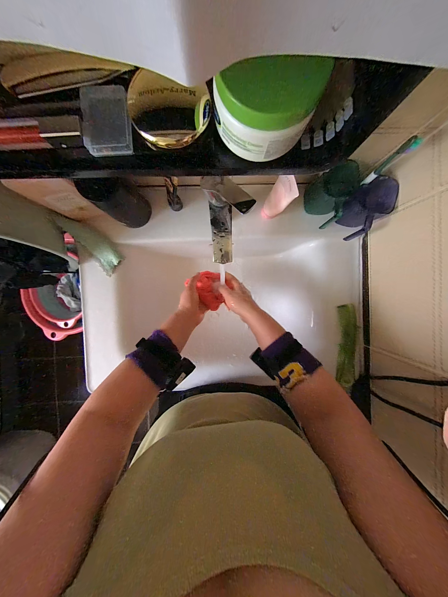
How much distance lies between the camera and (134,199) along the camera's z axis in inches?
16.61

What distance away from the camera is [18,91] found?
0.662 feet

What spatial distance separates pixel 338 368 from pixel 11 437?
207.3 cm

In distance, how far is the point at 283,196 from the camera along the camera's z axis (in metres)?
0.382

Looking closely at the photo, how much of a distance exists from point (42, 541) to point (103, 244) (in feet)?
1.526

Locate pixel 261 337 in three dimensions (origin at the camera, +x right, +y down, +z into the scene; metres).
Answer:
(0.077, 0.078, 0.401)

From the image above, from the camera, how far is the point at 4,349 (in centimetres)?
123.8

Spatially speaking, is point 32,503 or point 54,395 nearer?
point 32,503

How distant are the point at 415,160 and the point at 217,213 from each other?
1.231ft

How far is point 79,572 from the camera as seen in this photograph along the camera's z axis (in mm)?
155

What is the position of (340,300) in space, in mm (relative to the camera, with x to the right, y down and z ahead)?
(306, 6, 521)

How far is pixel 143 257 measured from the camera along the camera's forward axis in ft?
1.768

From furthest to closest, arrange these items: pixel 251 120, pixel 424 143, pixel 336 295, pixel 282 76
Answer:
pixel 336 295 → pixel 424 143 → pixel 251 120 → pixel 282 76

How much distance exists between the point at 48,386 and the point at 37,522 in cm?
185.7

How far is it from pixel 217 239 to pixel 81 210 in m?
0.293

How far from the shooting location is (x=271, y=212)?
1.458 feet

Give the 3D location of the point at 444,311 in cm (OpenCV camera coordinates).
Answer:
(36.1, 2.2, 32.6)

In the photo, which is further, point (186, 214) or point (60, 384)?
point (60, 384)

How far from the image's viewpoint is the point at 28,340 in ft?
4.417

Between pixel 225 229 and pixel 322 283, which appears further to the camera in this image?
pixel 322 283

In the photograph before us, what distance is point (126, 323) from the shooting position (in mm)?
533

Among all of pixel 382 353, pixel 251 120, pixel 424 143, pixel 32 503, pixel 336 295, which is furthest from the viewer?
pixel 336 295

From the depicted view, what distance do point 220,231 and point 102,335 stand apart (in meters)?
0.401
